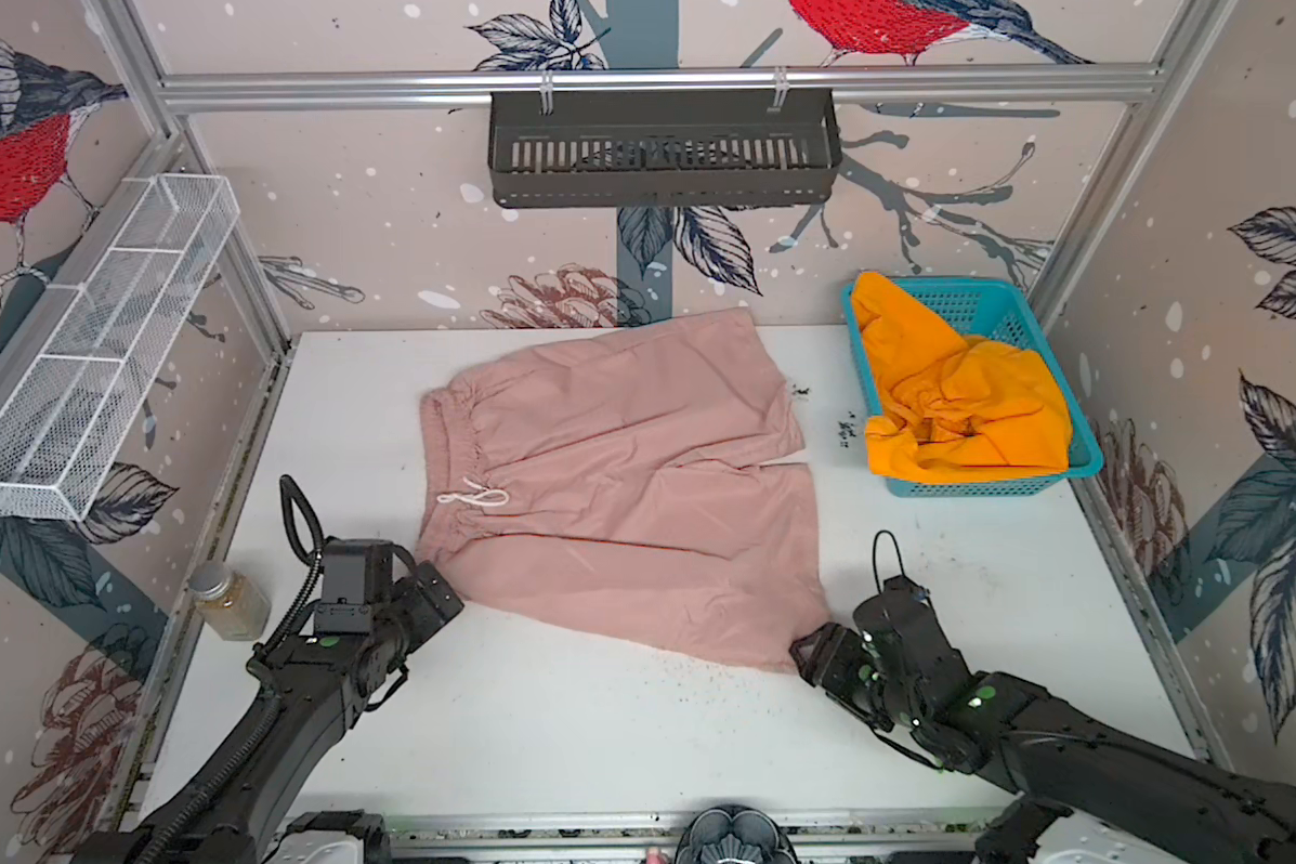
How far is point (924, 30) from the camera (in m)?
0.925
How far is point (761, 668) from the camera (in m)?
0.887
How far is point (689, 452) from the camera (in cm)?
105.0
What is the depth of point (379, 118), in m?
1.008
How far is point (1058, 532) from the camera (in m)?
1.010
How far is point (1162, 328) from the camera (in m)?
0.945
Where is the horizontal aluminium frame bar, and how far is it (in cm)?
(487, 90), 93.4 cm
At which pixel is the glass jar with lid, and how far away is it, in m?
(222, 596), 0.851 m
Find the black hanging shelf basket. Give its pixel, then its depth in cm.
(776, 144), 95.6 cm
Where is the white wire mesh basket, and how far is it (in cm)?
(100, 336), 80.2 cm
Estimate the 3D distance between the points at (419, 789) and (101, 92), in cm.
83.6
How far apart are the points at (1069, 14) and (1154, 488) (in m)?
0.575
